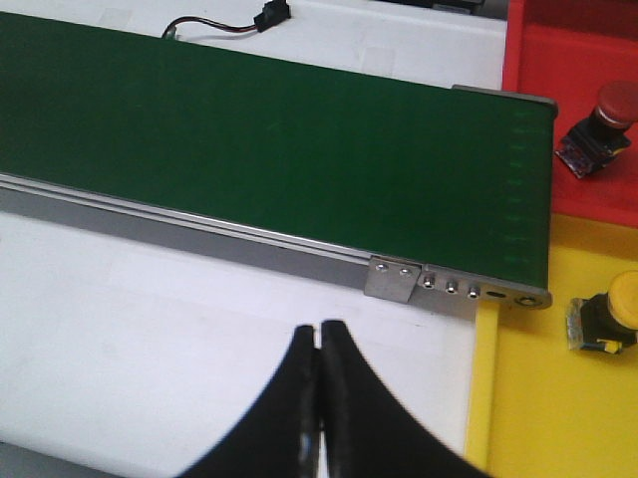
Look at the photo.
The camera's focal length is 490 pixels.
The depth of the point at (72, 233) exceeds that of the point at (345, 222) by 78 millimetres.
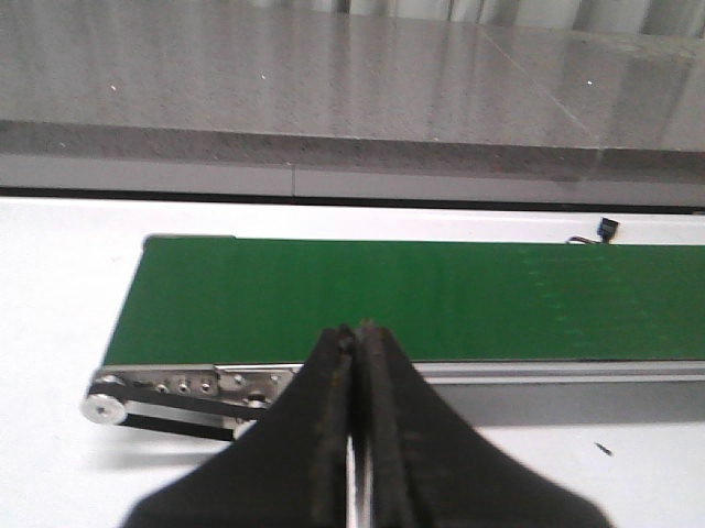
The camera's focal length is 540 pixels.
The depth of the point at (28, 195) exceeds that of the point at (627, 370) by 245 millimetres.
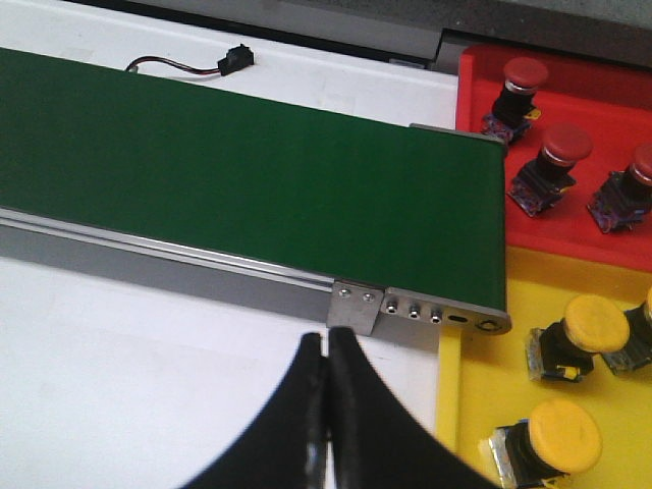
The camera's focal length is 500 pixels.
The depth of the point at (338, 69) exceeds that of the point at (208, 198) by 199 millimetres.
